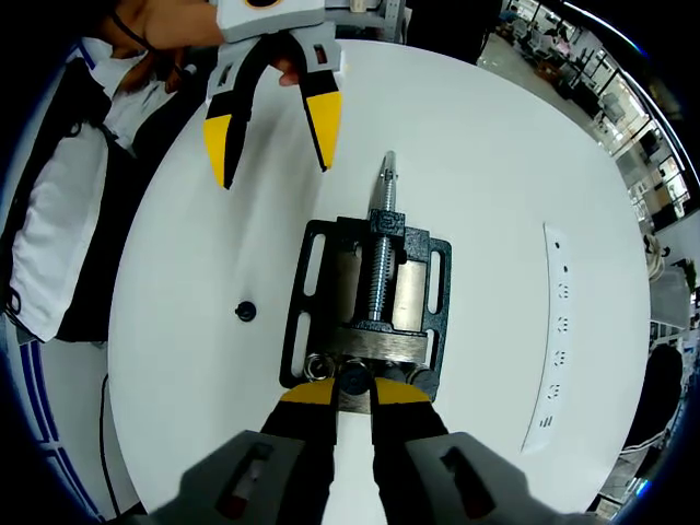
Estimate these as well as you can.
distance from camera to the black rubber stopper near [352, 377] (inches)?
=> Roughly 4.5 inches.
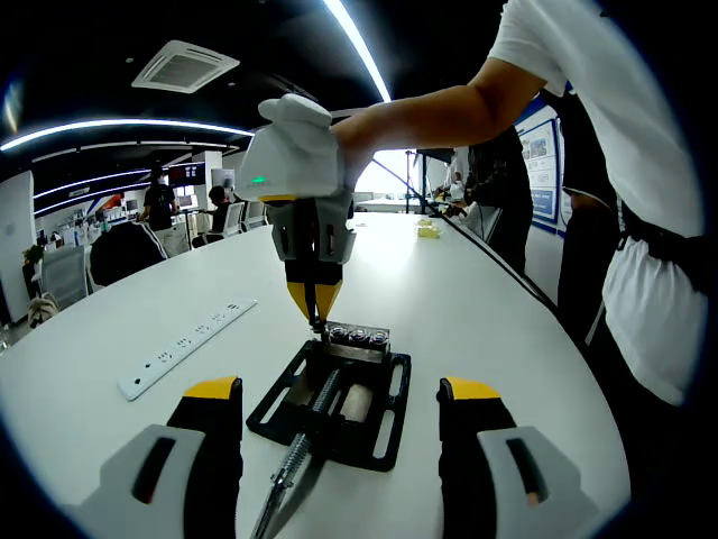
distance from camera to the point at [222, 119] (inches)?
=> Roughly 152.7 inches.
